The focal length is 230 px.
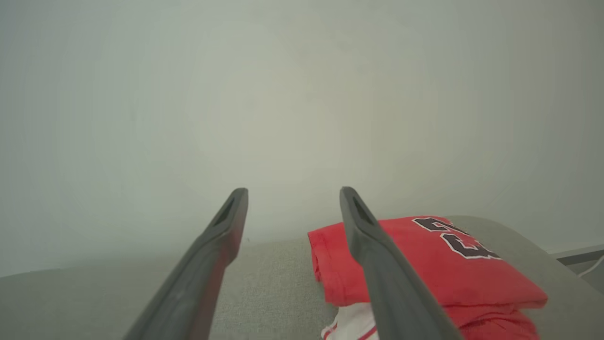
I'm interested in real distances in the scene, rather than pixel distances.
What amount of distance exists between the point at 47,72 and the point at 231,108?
340 millimetres

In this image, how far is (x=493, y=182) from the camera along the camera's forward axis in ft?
1.58

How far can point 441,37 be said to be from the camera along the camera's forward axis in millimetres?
378

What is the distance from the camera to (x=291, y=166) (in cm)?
47.0

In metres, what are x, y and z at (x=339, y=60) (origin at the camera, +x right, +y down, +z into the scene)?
(0.065, -0.185, 0.394)

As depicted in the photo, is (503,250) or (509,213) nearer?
(503,250)

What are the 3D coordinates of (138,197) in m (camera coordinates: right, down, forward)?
(-0.349, 0.060, 0.490)

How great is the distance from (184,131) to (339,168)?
308mm

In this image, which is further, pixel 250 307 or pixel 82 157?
pixel 82 157

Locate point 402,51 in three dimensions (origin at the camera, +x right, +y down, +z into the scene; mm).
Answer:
(171, -199, 388)

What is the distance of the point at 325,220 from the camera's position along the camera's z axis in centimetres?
51.7

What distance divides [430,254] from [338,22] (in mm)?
360

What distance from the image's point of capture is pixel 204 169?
46.8cm

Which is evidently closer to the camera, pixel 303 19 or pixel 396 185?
pixel 303 19

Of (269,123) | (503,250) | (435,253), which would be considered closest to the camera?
(435,253)

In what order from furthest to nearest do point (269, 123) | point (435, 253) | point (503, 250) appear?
point (269, 123) > point (503, 250) > point (435, 253)

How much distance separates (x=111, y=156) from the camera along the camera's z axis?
0.45m

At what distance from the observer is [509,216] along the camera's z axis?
51.1 cm

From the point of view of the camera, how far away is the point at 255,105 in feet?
1.38

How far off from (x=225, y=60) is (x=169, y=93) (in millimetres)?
120

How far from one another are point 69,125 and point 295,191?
1.505 ft

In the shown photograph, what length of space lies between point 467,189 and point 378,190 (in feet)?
0.63

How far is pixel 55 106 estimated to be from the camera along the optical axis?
0.41 m
